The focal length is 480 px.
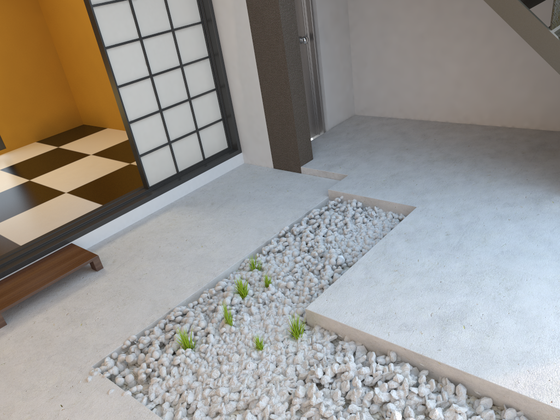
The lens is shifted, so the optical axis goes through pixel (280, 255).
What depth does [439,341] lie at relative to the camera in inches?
82.1

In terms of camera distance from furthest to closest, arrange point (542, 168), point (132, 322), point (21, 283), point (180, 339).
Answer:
point (542, 168), point (21, 283), point (132, 322), point (180, 339)

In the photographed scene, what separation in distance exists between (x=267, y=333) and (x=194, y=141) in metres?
2.25

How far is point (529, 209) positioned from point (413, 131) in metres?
1.67

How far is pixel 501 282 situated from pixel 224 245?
5.52 ft

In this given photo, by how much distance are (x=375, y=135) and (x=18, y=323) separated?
3.22 metres

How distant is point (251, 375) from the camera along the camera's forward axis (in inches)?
86.7

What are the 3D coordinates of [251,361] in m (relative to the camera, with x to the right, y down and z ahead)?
(-0.14, 0.50, 2.28)

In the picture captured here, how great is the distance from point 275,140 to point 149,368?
238 cm

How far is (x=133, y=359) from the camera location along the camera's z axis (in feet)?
7.81

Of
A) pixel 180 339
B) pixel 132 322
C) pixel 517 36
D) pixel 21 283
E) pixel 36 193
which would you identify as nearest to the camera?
pixel 180 339

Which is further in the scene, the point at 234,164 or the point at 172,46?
the point at 234,164

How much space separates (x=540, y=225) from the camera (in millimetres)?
2735

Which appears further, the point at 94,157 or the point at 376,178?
the point at 94,157

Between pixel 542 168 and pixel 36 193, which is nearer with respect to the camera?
pixel 542 168

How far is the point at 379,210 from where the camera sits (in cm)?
332

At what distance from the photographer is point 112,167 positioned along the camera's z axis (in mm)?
4494

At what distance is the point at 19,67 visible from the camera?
17.6 feet

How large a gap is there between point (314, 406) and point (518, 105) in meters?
3.23

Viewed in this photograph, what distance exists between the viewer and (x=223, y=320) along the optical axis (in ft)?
8.19

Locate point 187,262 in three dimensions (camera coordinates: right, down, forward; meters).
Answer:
(-0.59, 0.05, 3.08)

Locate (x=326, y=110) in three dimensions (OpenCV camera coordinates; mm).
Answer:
(445, -1384, 4595)

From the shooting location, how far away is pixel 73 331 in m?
2.64
